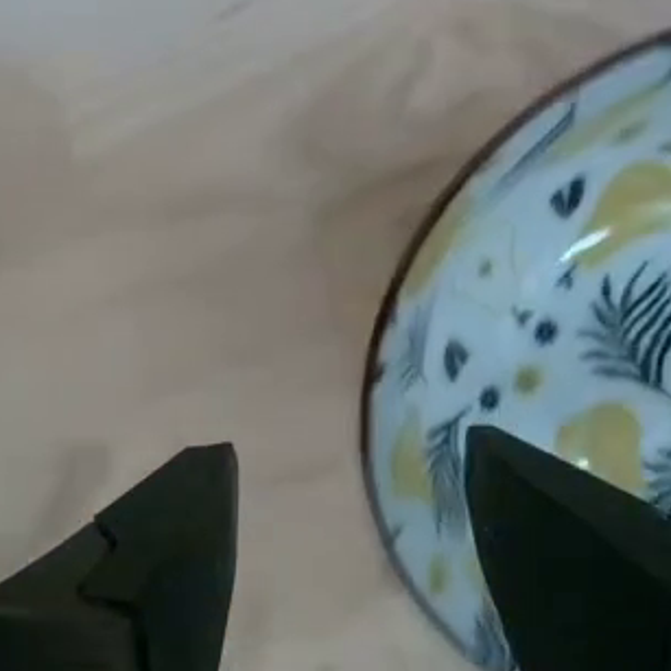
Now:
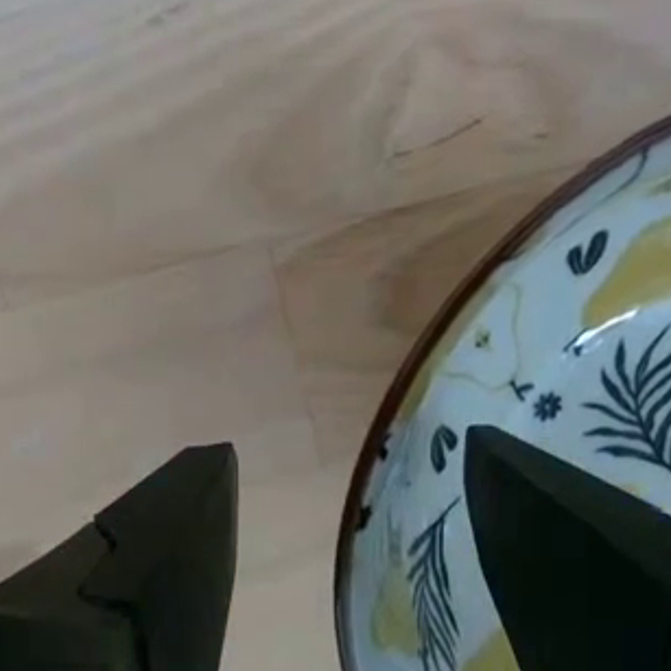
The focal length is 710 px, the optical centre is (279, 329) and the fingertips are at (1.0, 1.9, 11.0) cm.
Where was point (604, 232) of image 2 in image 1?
[580, 179]
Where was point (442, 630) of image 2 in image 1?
[456, 503]
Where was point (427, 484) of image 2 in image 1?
[441, 387]
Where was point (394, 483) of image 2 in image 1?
[411, 375]
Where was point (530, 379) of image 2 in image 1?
[529, 307]
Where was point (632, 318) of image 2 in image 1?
[613, 253]
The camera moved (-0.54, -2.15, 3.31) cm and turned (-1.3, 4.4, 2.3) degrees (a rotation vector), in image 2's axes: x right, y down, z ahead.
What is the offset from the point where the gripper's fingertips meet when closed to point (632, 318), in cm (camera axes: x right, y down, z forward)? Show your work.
In image 1: (613, 253)
Lens distortion: small
Without the rotation = (613, 253) rotated by (1.3, -4.4, -2.3) degrees = (546, 227)
Shift in y = 227 - 318 = -91 px
Pixels from centre = 227 - 329 = -102 px
Depth = (focal length * move down - pixels from centre * move ahead) / shift = (710 * (-2.15) - (-102) * 3.31) / (-91) = (-1526.5 - (-337.62)) / (-91) = -1188.88 / (-91) = 13.1 cm
Right of the camera = (x - centre x) * depth / focal length = (632 - 279) * 13.1 / 710 = 6.5 cm
Down from the camera = (y - centre y) * depth / focal length = (318 - 329) * 13.1 / 710 = -0.2 cm
Offset = (right, down, depth) - fingertips = (6.5, -0.2, 13.1) - (1.0, 1.9, 11.0) = (5.5, -2.1, 2.1) cm
Between the fingers? no
